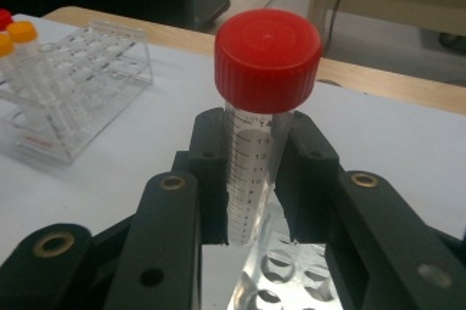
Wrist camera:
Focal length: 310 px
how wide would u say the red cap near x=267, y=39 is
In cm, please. About 2.1 centimeters.
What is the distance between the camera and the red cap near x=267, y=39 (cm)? About 6.4 centimeters.
